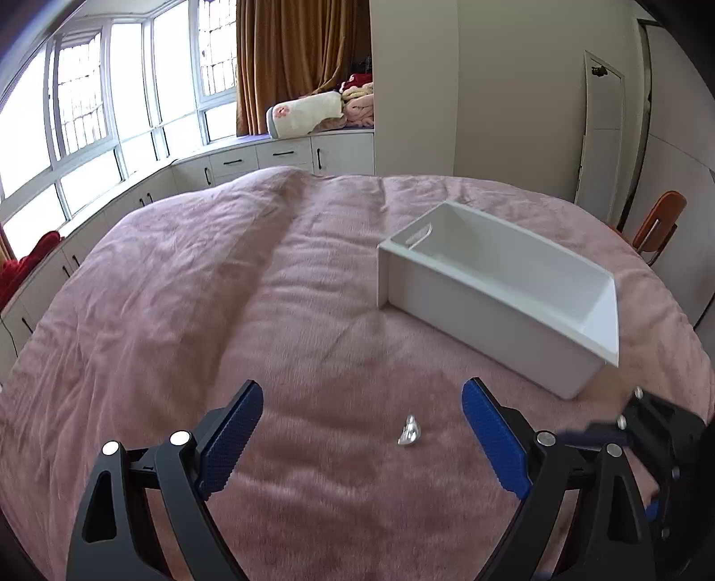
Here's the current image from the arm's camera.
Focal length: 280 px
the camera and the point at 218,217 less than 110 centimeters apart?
yes
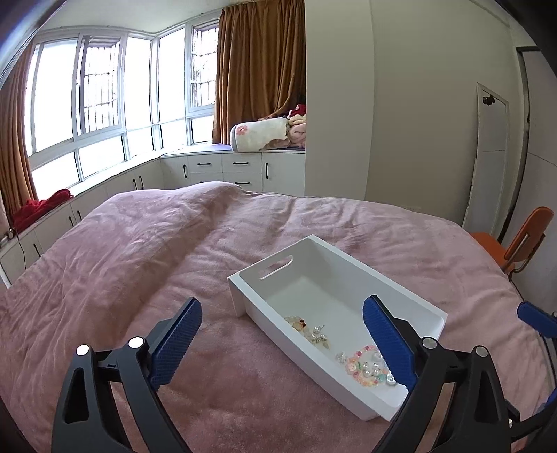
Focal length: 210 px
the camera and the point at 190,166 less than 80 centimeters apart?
no
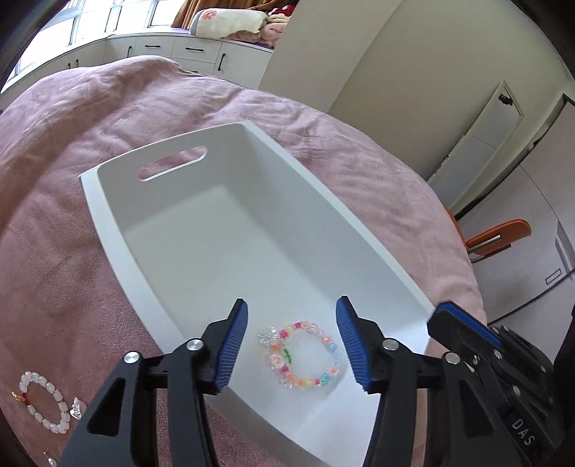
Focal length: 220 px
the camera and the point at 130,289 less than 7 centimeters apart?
no
